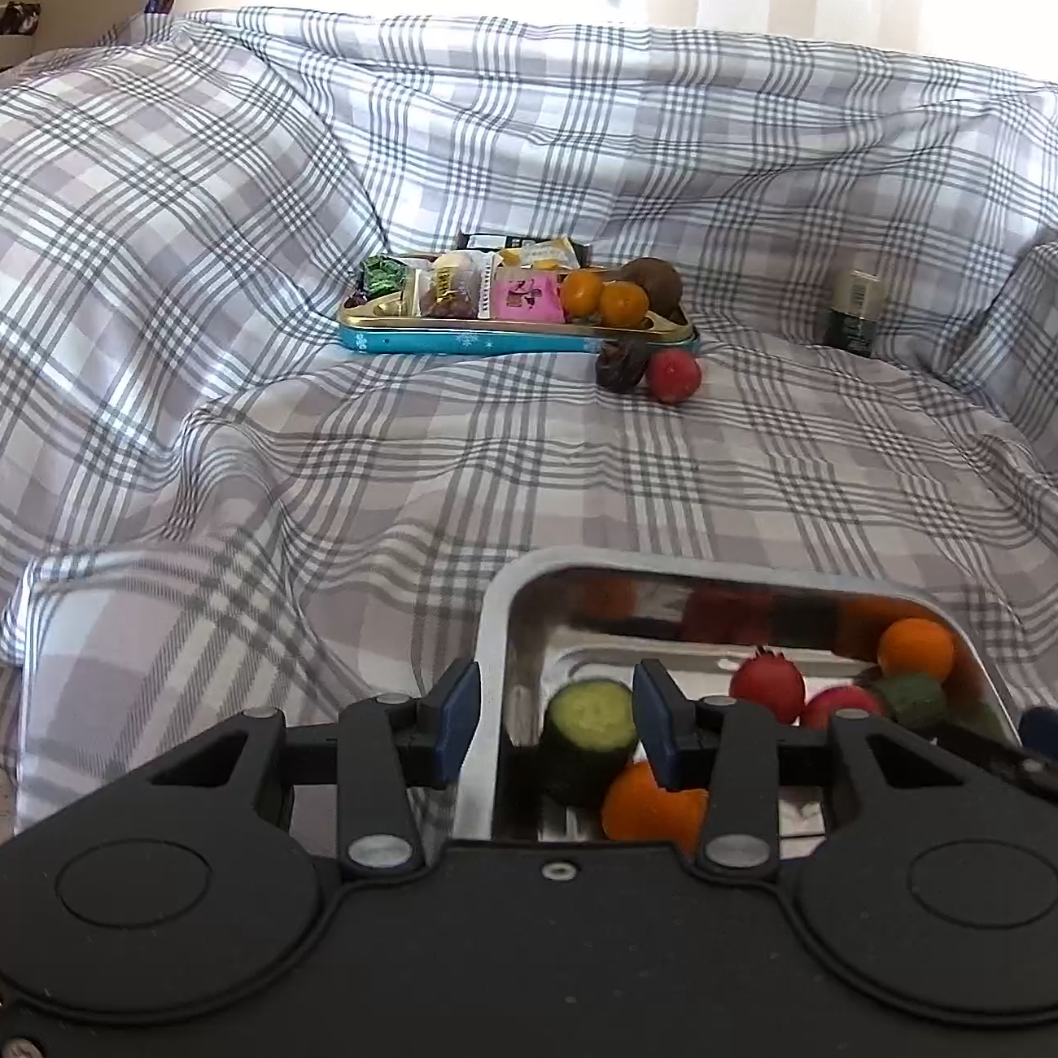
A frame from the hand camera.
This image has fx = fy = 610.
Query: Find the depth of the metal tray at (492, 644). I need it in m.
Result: roughly 0.232 m
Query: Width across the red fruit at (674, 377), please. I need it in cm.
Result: roughly 4.1 cm
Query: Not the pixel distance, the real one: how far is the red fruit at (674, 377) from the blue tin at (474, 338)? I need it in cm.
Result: roughly 16.0 cm
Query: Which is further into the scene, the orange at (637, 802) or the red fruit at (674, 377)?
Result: the red fruit
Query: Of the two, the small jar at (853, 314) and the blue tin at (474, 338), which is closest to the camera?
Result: the blue tin
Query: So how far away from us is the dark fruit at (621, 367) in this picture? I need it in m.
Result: roughly 0.431 m
